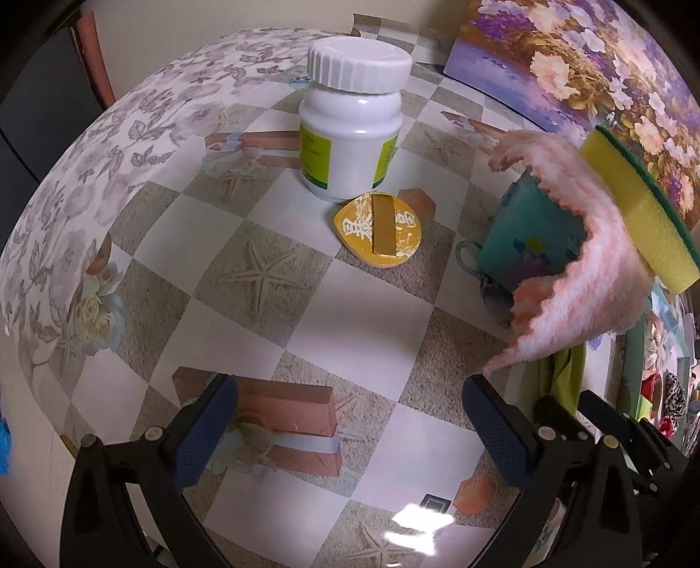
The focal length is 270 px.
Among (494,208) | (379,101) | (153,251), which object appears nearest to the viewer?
(379,101)

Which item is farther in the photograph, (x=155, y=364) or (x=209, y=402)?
(x=155, y=364)

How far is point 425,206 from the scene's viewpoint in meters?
0.182

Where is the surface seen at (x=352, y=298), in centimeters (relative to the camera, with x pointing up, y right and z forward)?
(0.1, 0.2, 15.3)

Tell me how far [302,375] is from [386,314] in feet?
0.191

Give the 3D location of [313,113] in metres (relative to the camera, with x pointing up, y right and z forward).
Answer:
(0.094, -0.018, 0.111)

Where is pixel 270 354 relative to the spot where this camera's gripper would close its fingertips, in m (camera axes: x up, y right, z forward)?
(0.005, -0.042, 0.008)

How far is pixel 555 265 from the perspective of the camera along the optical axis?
0.373 feet

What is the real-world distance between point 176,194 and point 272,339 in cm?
14.1

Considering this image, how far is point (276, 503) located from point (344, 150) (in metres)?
0.195

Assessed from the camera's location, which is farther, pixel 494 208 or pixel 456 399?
pixel 494 208

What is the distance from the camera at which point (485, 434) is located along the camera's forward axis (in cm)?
8.2

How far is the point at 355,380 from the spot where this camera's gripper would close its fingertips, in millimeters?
12

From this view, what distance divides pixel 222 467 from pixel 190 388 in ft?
0.158

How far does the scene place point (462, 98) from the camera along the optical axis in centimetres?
25.6

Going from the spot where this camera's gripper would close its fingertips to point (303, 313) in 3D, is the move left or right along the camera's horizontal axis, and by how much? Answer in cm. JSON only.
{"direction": "left", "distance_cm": 2.5}

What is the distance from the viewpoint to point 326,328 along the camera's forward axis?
0.479 ft

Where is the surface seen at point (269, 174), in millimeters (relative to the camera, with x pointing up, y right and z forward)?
(93, -59, 178)

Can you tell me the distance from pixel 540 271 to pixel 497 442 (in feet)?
0.339

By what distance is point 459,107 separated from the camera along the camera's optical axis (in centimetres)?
24.5

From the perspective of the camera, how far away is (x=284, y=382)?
13.5 cm

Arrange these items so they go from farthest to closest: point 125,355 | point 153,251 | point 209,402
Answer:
1. point 153,251
2. point 125,355
3. point 209,402

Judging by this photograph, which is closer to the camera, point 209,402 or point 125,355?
point 209,402

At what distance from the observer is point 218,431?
0.270 feet

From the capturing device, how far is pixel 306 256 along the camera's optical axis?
159mm

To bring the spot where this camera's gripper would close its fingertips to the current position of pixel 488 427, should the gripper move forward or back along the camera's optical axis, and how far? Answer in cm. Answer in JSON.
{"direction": "back", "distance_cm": 5.0}

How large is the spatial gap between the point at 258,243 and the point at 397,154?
135 millimetres
